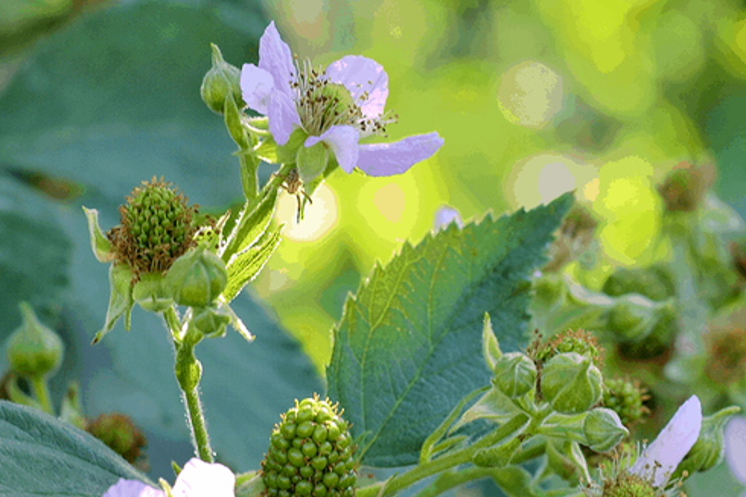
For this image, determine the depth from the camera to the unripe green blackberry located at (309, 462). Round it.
Roughly 23 cm.
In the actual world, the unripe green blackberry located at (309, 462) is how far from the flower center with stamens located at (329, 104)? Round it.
Roughly 6 cm.
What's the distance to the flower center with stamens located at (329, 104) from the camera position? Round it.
Roughly 27 cm.
